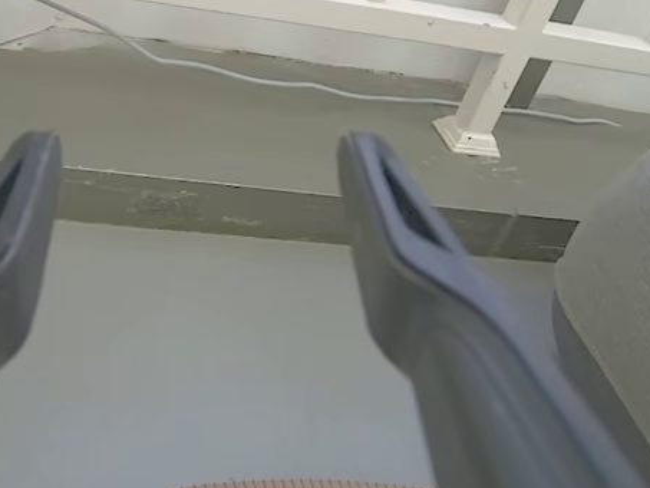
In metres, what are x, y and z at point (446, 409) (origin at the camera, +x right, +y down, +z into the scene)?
(0.012, 0.016, 0.079)

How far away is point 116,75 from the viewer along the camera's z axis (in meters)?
0.876

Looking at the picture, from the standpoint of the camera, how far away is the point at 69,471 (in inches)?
22.10

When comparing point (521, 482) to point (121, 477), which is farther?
point (121, 477)

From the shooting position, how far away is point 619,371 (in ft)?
2.214

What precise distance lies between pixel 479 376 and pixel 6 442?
57.0 cm

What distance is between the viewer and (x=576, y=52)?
927 mm

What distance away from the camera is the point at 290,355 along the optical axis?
726 millimetres

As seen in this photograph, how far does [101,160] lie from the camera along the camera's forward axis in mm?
736

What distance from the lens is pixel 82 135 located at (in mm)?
753

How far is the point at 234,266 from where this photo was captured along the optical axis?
0.787 m

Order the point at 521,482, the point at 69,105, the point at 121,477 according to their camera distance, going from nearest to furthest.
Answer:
the point at 521,482 → the point at 121,477 → the point at 69,105

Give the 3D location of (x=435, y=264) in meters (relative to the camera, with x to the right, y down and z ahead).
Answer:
(0.012, 0.002, 0.085)

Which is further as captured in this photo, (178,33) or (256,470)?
(178,33)

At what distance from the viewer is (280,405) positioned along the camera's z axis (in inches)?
26.76

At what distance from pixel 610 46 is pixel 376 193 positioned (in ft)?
3.086

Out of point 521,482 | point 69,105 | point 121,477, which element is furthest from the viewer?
point 69,105

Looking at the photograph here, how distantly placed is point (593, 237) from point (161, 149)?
0.441m

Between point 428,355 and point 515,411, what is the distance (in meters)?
0.013

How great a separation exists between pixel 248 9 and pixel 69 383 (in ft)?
1.449

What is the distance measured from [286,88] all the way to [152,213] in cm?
30.0

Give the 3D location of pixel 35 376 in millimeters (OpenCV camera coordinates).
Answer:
(-251, 119, 604)

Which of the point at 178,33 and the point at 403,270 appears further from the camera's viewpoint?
the point at 178,33
